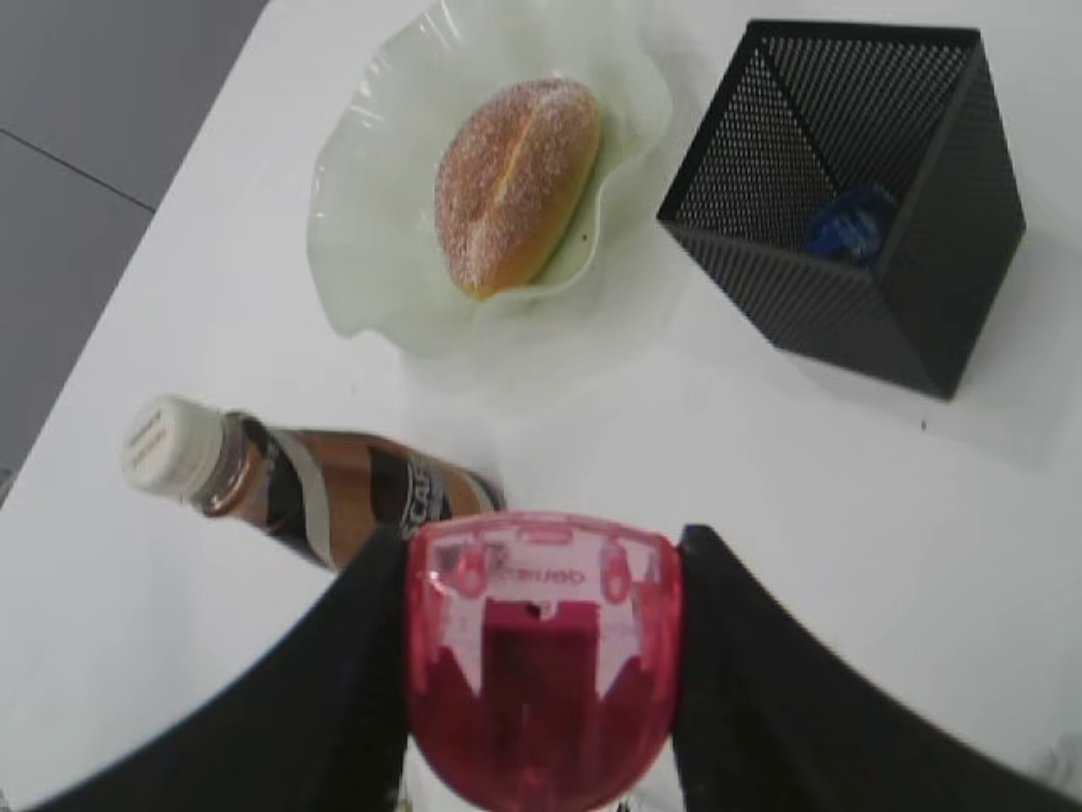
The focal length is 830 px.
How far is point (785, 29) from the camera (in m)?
0.263
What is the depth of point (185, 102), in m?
1.073
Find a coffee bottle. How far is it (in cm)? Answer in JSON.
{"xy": [320, 482], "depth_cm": 31.2}
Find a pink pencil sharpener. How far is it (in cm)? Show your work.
Position in the image: (541, 652)
Endpoints: (408, 662), (680, 662)
Size in pixels = 680 - 408 = 272 px
True size: about 3.3 cm
Distance from the camera = focal length * true size / size in pixels = 830 * 3.3 / 272 = 10.1 cm
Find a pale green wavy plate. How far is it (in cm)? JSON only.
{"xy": [382, 239], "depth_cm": 46.9}
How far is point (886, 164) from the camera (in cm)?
30.5
